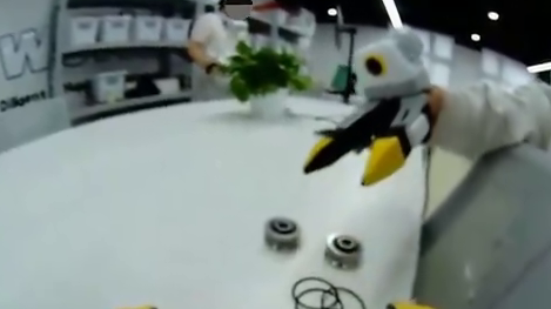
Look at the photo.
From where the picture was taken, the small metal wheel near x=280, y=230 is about 27.4 cm away.
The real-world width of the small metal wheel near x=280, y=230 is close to 3.9 cm.
